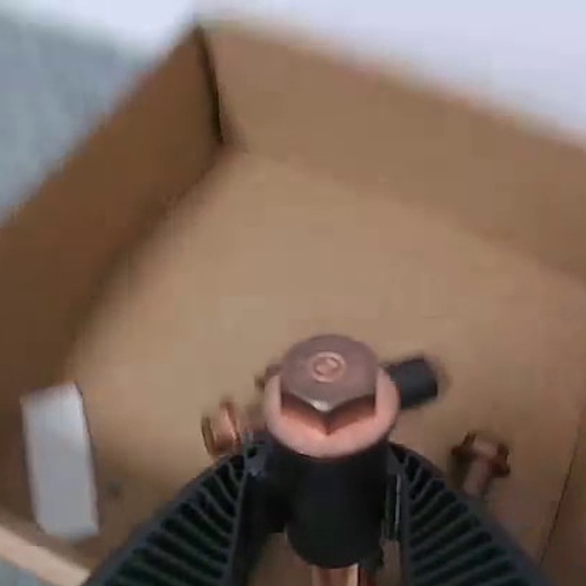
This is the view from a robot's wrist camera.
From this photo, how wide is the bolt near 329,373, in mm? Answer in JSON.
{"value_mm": 15}
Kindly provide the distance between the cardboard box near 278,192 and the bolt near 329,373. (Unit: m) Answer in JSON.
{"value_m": 0.199}
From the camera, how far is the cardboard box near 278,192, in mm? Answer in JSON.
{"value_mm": 286}
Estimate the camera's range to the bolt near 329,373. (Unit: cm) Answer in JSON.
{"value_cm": 10.4}
